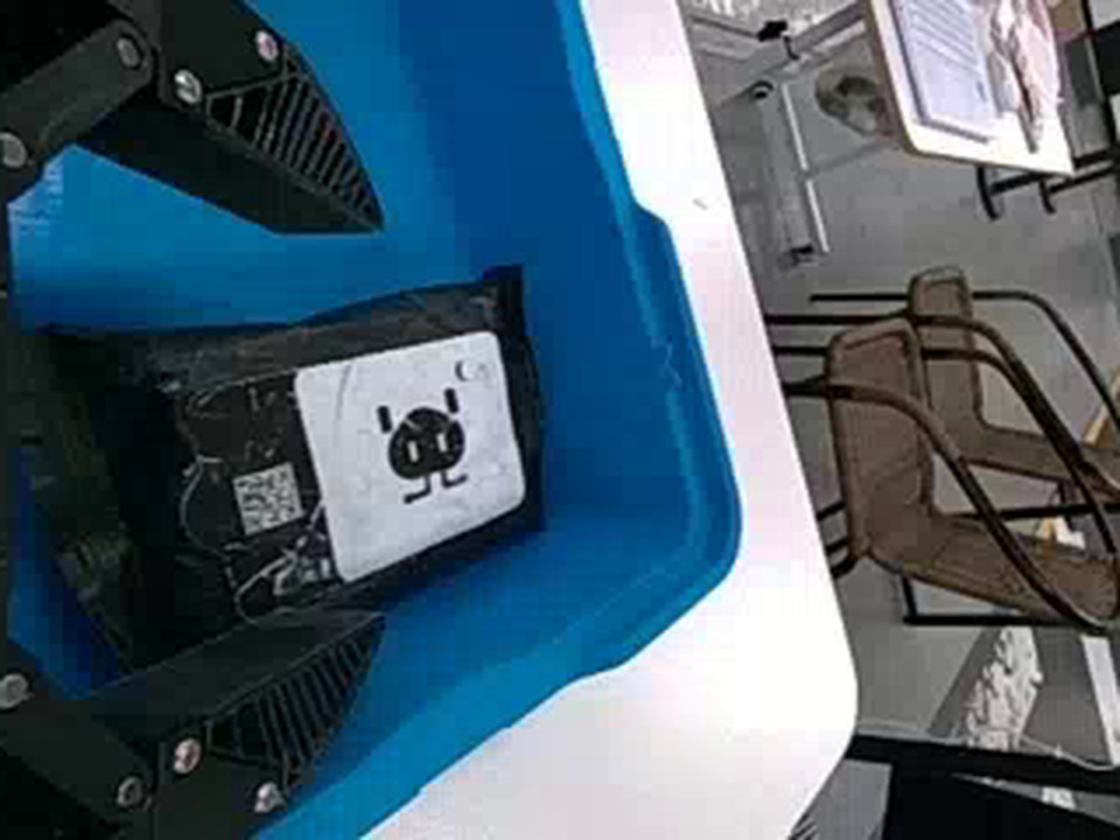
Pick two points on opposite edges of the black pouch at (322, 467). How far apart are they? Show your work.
Physical size: about 12.9 cm
Opposite edges: (42, 507), (541, 437)
Apparent size = sqrt((541 - 42)^2 + (507 - 437)^2) = 504 px
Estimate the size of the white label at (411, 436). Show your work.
Physical size: about 5.5 cm
Opposite edges: (392, 350), (436, 544)
Apparent size = sqrt((436 - 392)^2 + (544 - 350)^2) = 199 px
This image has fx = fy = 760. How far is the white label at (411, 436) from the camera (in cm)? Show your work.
Depth = focal length * physical size / apparent size = 760 * 5.5 / 199 = 21.0 cm
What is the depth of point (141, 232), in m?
0.197
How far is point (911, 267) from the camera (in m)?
2.896
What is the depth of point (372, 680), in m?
0.179
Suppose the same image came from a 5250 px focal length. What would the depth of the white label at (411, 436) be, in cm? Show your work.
Depth = focal length * physical size / apparent size = 5250 * 5.5 / 199 = 145.1 cm
